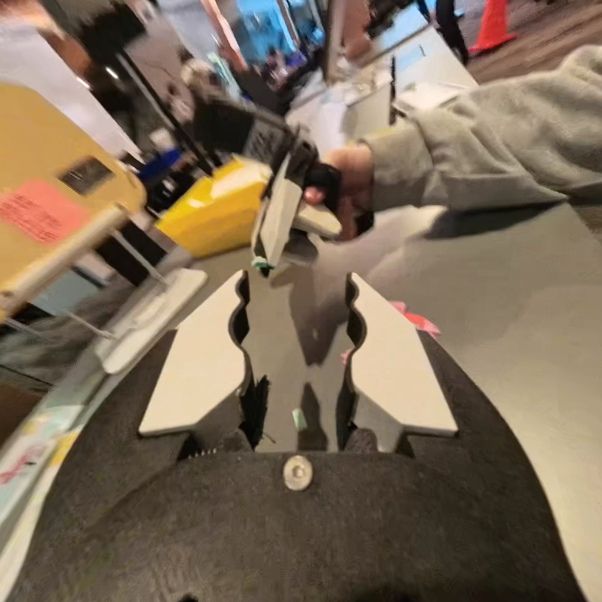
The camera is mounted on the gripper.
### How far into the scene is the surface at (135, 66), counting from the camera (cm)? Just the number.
74.4

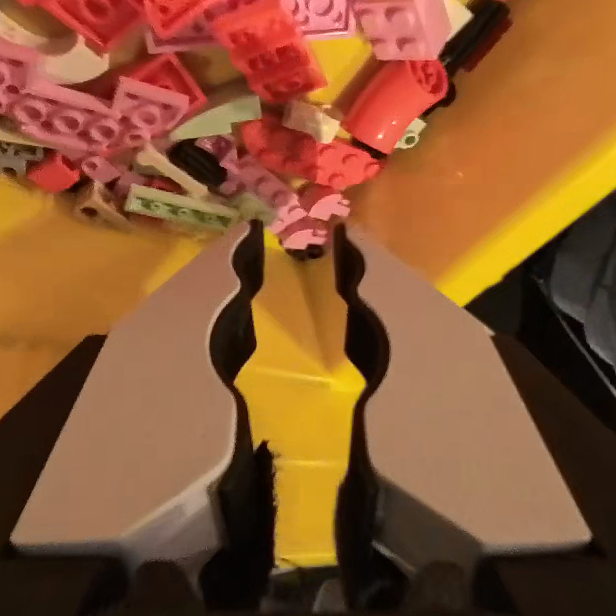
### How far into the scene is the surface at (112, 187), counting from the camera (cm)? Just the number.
15.7

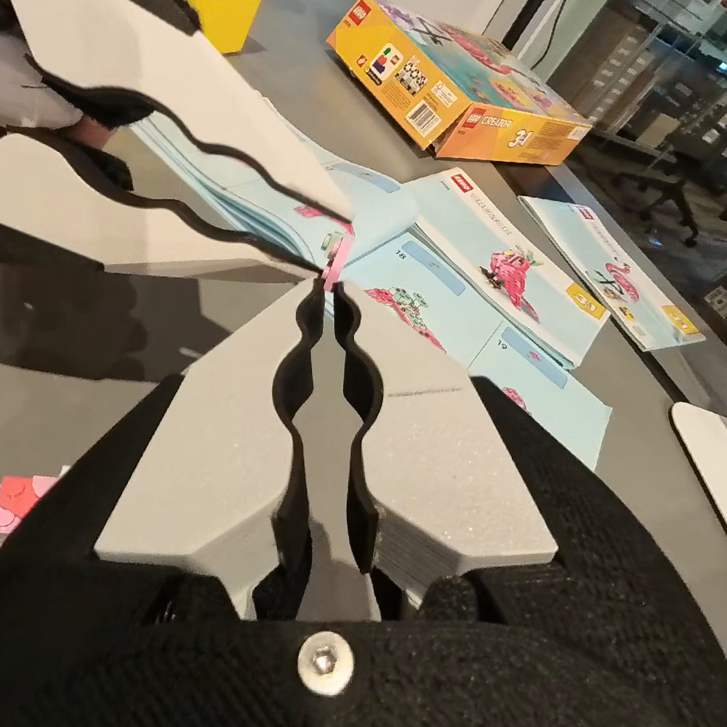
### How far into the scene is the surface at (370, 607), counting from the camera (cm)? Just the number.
19.4

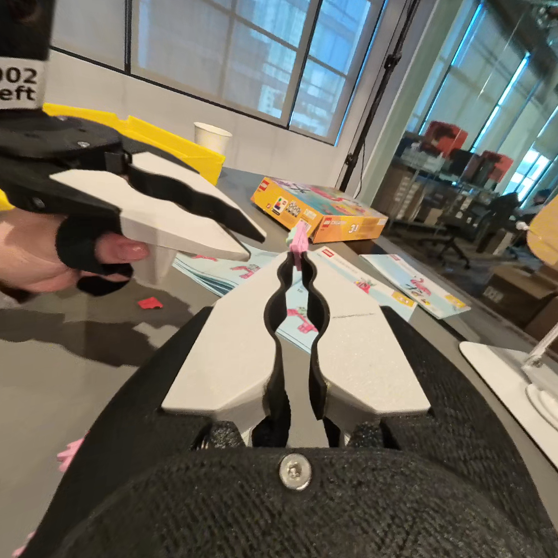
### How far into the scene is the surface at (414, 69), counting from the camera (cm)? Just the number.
288.4

